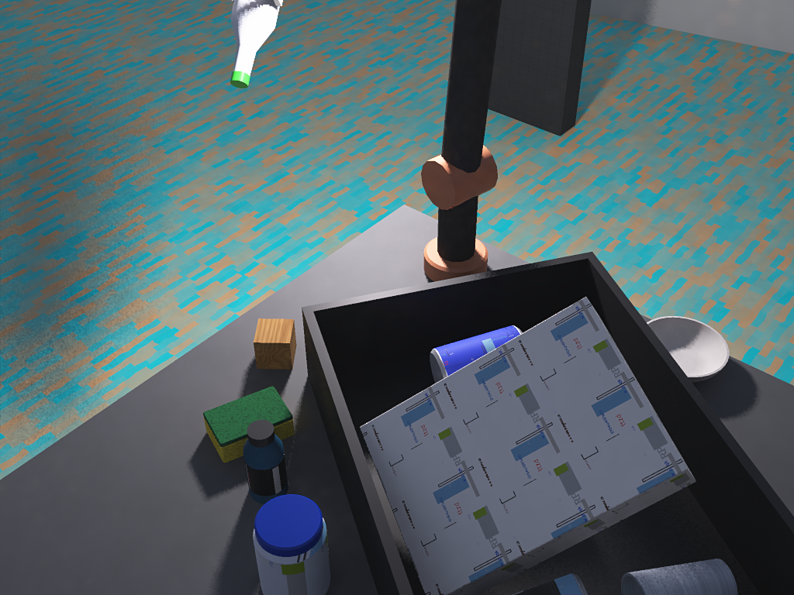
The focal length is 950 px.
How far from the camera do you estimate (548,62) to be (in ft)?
9.237

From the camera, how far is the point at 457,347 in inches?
44.08

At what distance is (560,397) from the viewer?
965 millimetres

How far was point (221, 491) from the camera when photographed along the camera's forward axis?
1.117 metres

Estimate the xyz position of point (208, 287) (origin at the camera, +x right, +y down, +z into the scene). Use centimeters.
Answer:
(-47.1, -2.6, 236.8)

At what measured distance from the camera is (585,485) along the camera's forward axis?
921mm

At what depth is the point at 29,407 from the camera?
6.727 ft

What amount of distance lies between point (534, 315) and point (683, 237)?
135.9 centimetres

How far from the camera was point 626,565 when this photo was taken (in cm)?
103.3

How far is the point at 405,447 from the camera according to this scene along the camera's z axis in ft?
3.335

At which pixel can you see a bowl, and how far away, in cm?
(692,345), 129.8 cm

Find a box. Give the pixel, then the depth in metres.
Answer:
(522,455), 0.959 metres

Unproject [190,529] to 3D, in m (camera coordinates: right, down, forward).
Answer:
(-0.235, 0.264, 1.075)

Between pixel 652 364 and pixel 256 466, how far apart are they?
0.486 metres

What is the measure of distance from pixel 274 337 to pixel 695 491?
1.835 ft

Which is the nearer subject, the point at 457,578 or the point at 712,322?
the point at 457,578

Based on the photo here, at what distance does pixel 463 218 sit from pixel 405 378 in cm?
25.3

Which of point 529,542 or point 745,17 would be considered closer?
point 529,542

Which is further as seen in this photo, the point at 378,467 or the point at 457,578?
the point at 378,467
